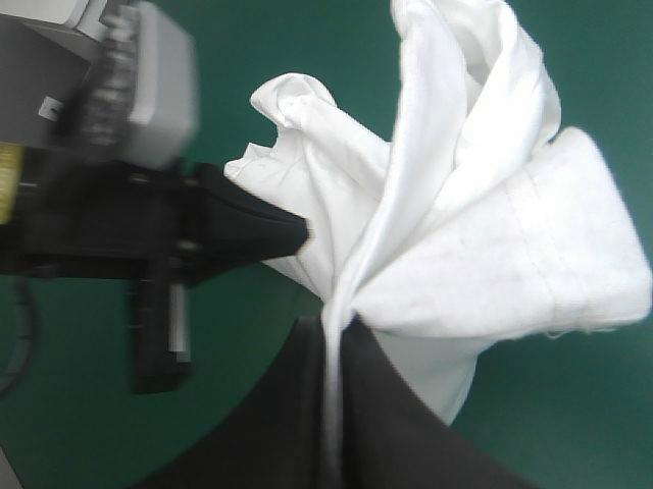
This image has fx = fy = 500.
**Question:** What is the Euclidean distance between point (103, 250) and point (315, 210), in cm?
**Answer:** 20.9 centimetres

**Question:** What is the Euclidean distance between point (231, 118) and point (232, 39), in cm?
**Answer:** 10.4 centimetres

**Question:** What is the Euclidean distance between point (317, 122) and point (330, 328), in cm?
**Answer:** 31.1 centimetres

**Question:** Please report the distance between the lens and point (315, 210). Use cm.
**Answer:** 40.1 centimetres

